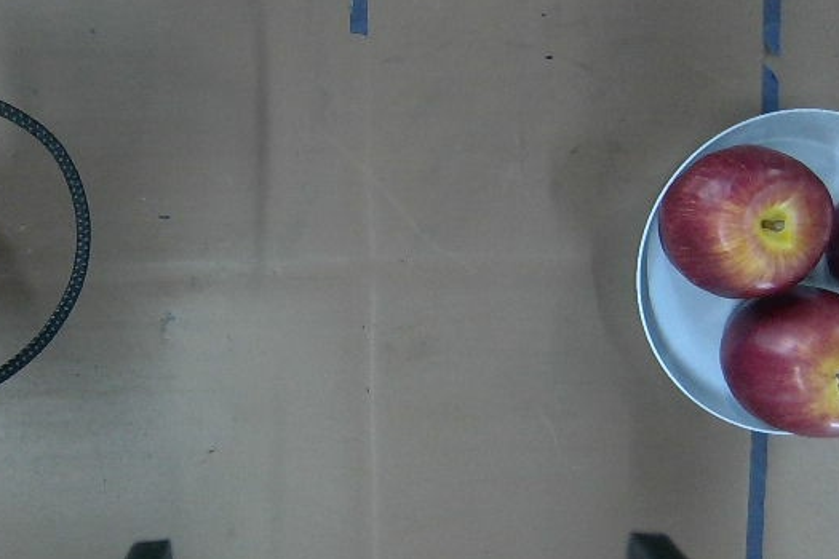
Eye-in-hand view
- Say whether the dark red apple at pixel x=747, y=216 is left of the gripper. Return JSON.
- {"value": false}
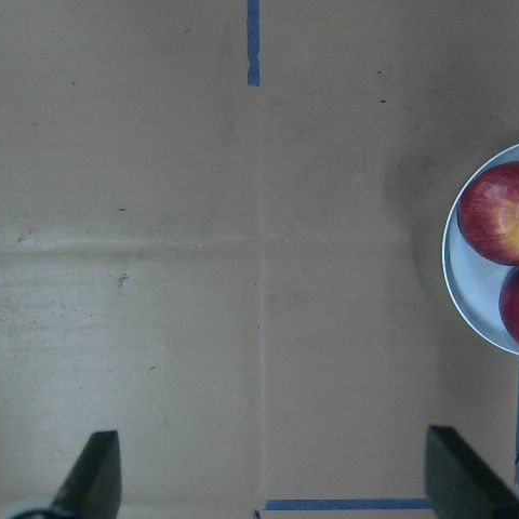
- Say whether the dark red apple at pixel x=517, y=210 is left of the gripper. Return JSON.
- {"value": false}
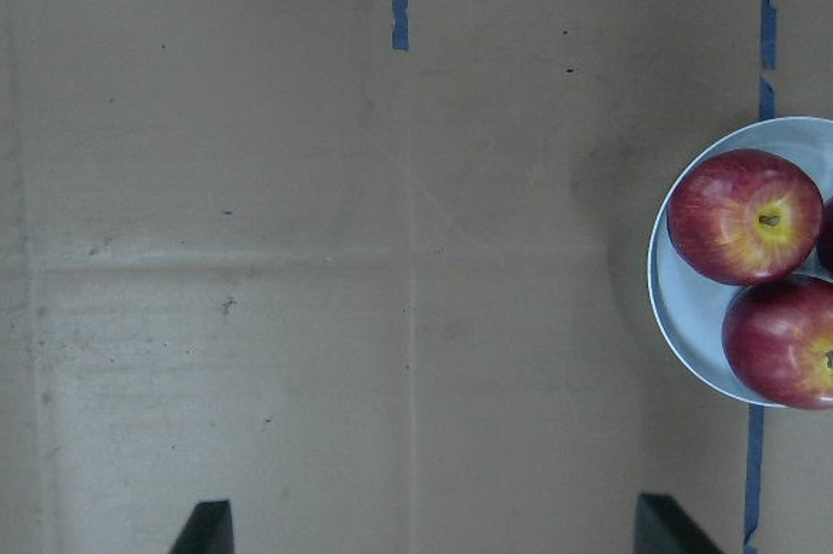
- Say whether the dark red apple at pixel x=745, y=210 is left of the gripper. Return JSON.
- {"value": false}
